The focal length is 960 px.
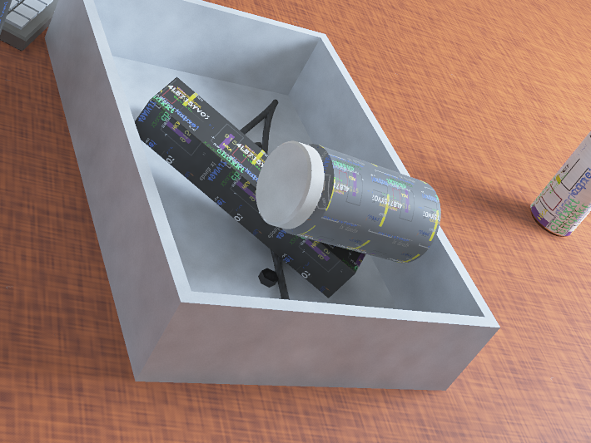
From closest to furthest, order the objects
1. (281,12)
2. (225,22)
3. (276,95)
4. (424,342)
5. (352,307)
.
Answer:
1. (352,307)
2. (424,342)
3. (225,22)
4. (276,95)
5. (281,12)

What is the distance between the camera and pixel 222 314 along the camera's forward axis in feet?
1.909

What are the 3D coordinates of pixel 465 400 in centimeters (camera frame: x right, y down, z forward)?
(13.3, 13.9, 74.3)

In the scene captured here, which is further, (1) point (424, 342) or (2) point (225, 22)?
(2) point (225, 22)

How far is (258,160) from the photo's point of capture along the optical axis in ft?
2.443

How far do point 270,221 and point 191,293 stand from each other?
0.393 feet

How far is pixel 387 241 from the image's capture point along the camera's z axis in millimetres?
706

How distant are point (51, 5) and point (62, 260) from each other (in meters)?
0.314

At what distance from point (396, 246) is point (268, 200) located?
0.348 feet

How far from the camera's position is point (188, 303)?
0.564m

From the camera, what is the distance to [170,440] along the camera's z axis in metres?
0.579

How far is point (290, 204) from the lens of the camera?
25.96 inches

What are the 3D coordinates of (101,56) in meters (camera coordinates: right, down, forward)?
(-0.146, -0.124, 0.722)

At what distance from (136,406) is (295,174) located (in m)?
0.192

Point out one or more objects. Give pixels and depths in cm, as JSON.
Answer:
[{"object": "jar", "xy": [347, 202], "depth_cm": 66.9}, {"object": "nut", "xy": [268, 278], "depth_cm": 72.5}, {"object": "box", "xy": [233, 179], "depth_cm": 72.6}, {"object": "can", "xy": [585, 176], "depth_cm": 98.1}]

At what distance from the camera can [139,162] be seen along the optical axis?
644 mm

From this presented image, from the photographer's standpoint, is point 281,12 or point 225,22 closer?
point 225,22

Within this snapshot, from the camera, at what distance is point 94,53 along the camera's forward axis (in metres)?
0.735
